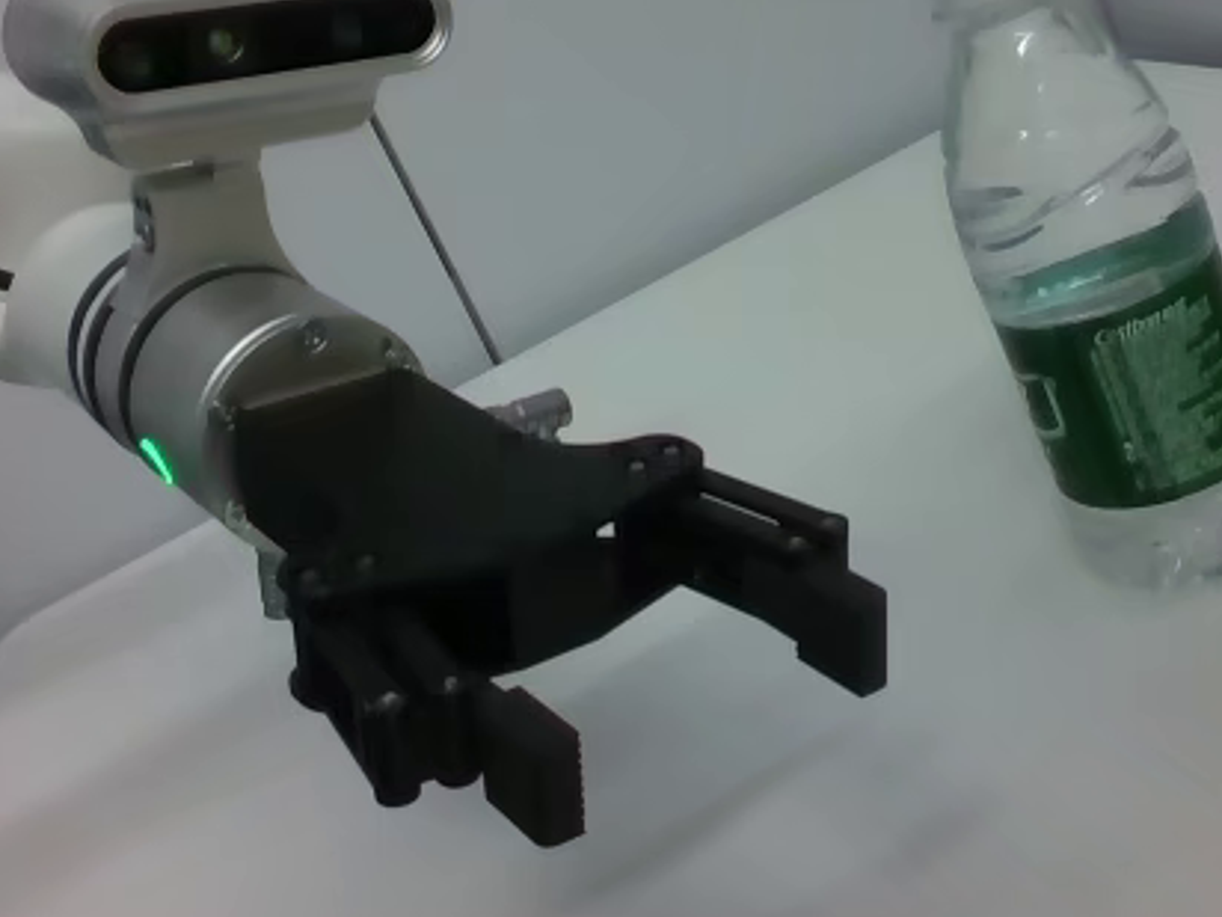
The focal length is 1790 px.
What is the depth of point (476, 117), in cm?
84.2
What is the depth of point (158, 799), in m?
0.593
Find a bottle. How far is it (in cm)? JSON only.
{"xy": [1081, 215], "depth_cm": 42.3}
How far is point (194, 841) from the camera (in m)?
0.558
